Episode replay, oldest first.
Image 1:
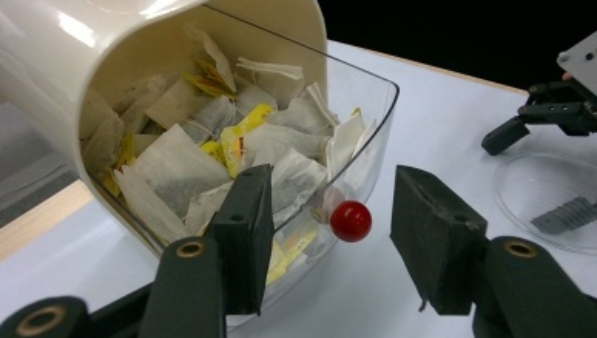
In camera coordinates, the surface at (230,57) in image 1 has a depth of 0.216 m.
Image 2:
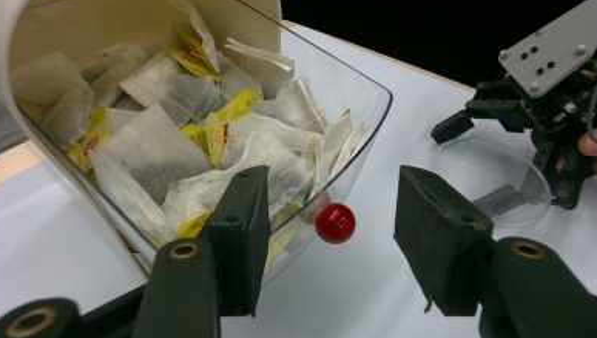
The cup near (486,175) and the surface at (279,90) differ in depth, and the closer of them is the surface at (279,90).
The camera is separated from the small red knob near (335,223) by 0.138 m.
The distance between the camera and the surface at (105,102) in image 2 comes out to 0.178 m.
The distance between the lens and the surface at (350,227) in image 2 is 0.139 m.
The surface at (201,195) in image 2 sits 0.151 m from the camera.
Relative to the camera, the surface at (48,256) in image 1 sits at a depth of 0.302 m.
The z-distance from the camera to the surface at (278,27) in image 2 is 0.185 m.
